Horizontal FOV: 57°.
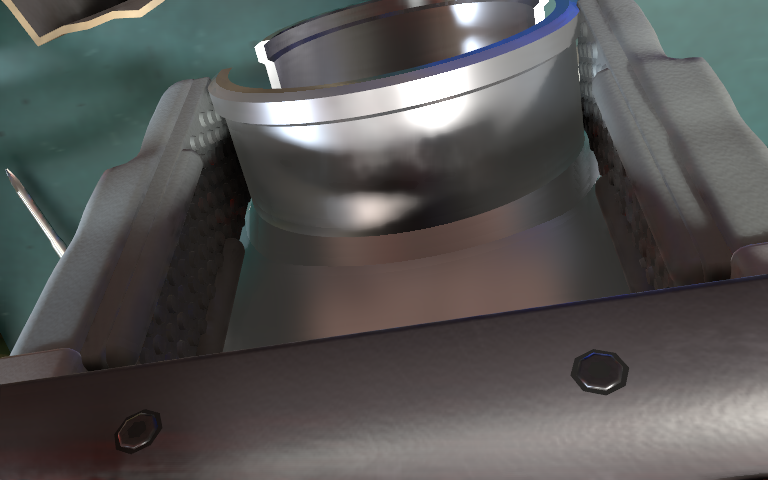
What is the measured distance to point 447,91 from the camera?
0.115 m

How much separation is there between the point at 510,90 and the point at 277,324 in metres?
0.058

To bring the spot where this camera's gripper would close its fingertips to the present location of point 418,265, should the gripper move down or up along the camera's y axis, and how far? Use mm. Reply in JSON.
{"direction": "down", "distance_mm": 35}

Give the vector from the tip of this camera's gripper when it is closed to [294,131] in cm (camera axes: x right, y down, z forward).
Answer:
(-1.9, 1.1, -2.7)

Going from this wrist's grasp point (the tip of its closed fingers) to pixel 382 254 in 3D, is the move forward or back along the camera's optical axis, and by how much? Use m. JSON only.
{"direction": "back", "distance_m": 0.023}

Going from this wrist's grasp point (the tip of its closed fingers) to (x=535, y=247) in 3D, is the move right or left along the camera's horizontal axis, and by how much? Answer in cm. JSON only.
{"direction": "right", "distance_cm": 2.3}

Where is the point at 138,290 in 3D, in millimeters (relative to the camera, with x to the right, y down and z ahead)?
(-35, 7, 101)

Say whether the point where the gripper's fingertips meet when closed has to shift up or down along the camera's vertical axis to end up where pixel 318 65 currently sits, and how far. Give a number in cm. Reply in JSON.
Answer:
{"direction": "up", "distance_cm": 2.2}

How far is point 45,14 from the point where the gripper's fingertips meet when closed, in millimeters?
120

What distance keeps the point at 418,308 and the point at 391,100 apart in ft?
0.115

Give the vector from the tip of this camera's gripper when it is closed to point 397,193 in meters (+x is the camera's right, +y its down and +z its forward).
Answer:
(-0.001, 0.022, -0.027)

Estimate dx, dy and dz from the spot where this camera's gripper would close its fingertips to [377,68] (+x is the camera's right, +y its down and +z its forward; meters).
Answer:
(-0.005, -0.024, 0.073)

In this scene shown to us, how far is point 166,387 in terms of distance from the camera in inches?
2.79

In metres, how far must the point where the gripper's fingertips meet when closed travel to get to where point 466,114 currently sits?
0.034

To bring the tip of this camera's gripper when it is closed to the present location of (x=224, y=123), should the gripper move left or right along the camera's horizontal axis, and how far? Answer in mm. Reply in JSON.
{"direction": "left", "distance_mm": 38}

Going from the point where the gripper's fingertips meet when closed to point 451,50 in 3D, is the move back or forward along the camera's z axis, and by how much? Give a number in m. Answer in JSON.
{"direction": "forward", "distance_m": 0.069}

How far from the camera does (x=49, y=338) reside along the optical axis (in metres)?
0.095

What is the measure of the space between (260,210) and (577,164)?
0.065 metres

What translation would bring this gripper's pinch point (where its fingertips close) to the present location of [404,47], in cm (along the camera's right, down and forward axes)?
(0.3, -3.0, 7.2)

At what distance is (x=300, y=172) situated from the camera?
0.419ft
